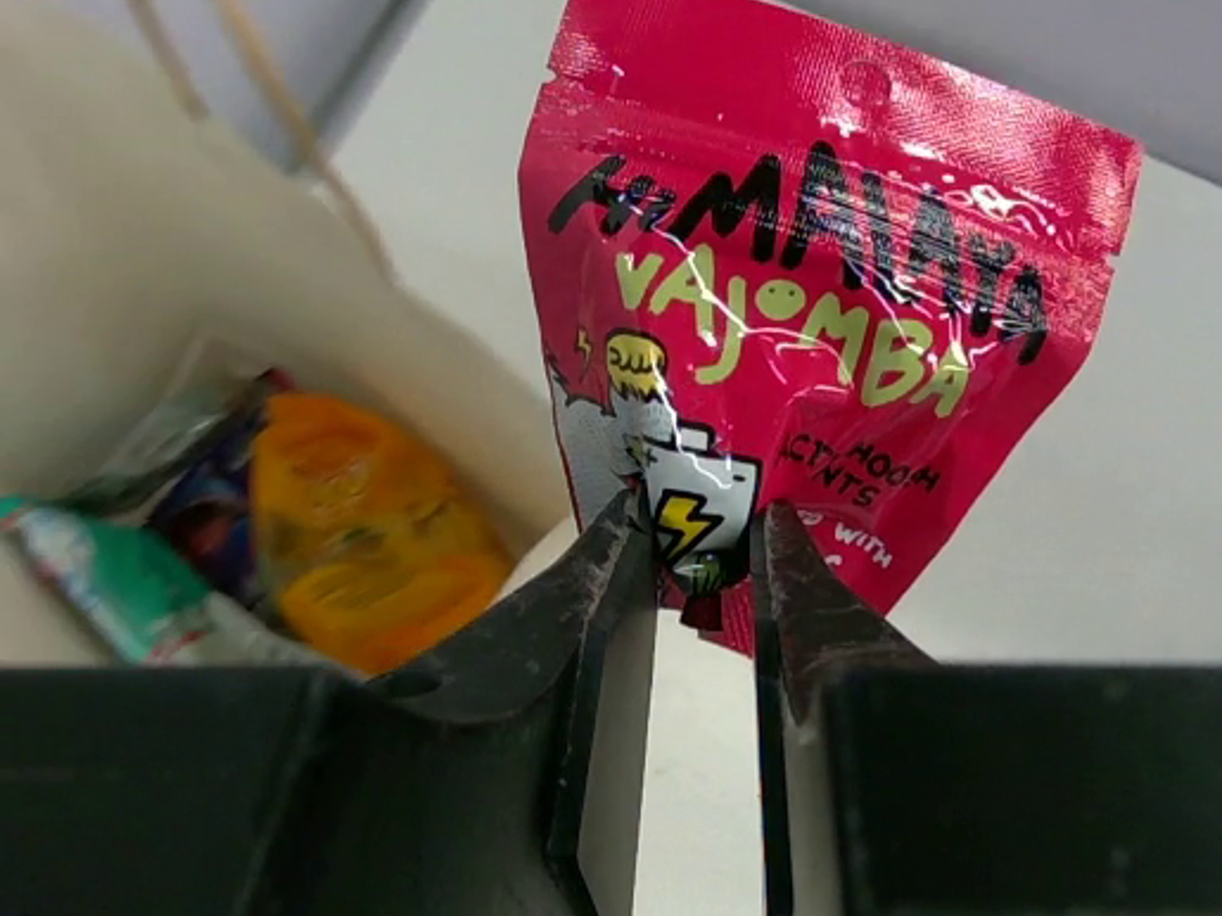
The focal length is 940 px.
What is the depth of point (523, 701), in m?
0.069
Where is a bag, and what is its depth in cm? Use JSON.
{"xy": [150, 236], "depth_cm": 36.6}
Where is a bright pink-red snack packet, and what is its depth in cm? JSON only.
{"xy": [819, 250], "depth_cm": 13.5}
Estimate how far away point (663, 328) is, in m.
0.136
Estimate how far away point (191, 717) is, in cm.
3.3
